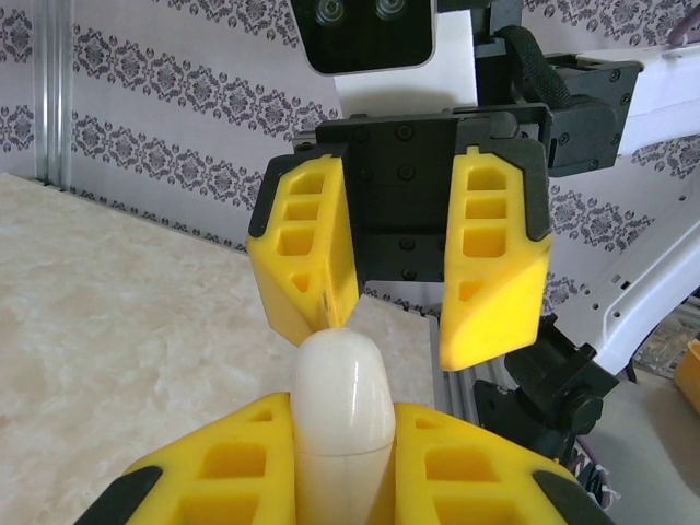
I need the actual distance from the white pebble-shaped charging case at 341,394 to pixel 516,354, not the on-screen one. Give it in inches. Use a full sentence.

As the crow flies, the white pebble-shaped charging case at 341,394 to pixel 516,354 is 15.3 inches.

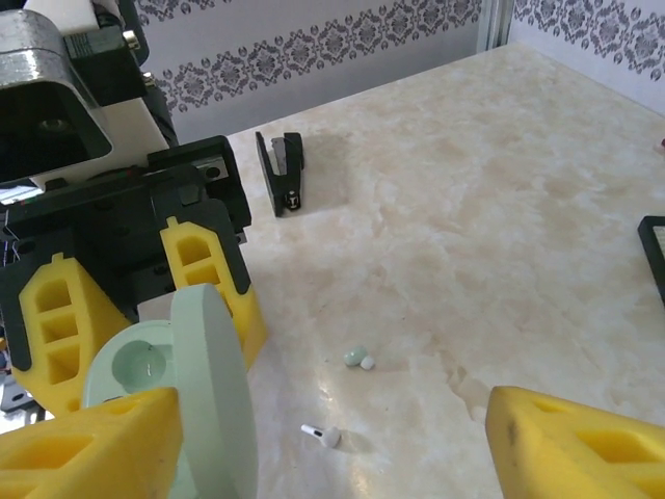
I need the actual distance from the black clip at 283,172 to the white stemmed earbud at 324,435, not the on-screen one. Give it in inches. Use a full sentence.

As the crow flies, the black clip at 283,172 to the white stemmed earbud at 324,435 is 13.1 inches.

